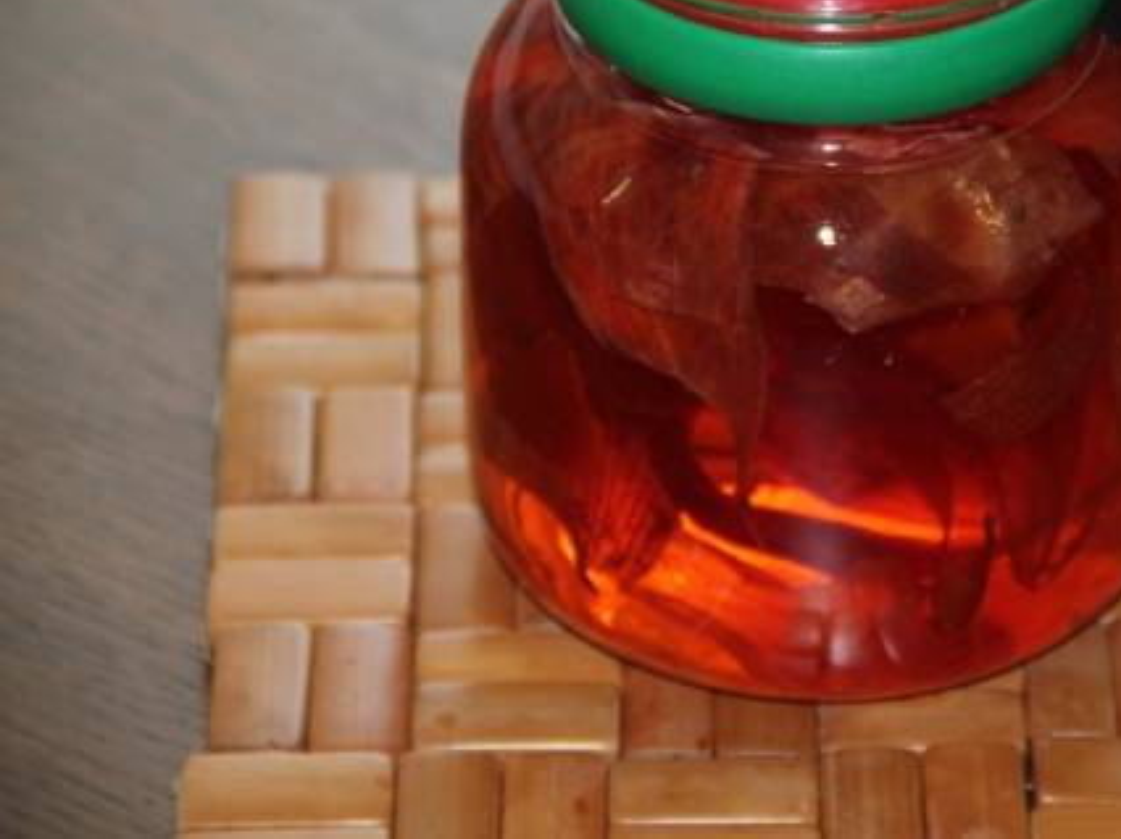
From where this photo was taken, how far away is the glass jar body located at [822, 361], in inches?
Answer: 24.5 inches.
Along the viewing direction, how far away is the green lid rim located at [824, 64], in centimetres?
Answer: 59.1 centimetres.
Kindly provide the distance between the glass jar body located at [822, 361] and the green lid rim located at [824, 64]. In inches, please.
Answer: 2.3 inches.
